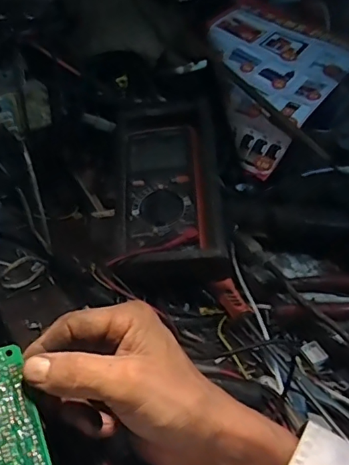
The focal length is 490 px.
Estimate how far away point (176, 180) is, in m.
0.514
